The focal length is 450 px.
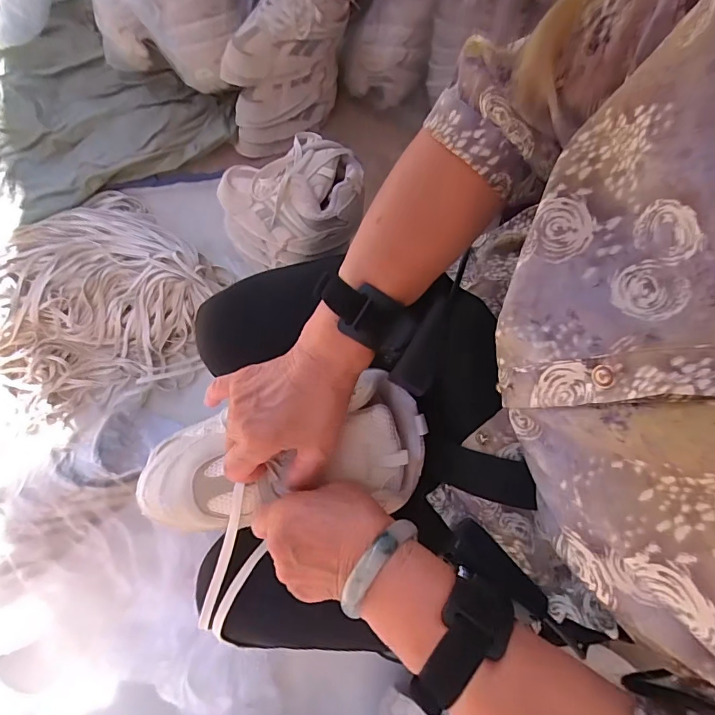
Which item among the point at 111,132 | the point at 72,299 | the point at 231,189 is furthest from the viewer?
the point at 111,132

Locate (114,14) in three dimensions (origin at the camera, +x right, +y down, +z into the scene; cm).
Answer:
(-44.8, -63.6, 82.4)

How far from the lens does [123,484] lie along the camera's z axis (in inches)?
26.11

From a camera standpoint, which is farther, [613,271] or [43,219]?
[43,219]

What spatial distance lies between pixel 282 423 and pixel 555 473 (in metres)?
0.171

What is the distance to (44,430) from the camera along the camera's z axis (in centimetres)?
80.8

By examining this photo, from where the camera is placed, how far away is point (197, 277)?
769 mm

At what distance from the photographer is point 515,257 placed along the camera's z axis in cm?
36.4

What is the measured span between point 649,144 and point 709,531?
6.05 inches

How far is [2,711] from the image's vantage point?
2.411ft

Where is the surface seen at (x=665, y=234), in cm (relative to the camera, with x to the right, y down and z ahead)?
(13.2, -5.3, 18.5)

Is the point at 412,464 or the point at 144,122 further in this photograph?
the point at 144,122

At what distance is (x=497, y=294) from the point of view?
13.28 inches

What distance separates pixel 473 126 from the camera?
0.829 feet

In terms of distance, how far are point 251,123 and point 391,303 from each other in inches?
28.71

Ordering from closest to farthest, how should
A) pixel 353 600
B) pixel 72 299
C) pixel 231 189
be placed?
1. pixel 353 600
2. pixel 231 189
3. pixel 72 299

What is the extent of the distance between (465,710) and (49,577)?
626 millimetres

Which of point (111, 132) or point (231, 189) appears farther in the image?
point (111, 132)

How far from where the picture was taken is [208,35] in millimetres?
797

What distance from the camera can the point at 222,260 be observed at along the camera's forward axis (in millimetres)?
868

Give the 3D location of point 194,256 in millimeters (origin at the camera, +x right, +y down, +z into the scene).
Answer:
(-287, -183, 809)

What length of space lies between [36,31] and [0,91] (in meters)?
0.138

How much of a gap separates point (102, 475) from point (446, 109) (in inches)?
25.17
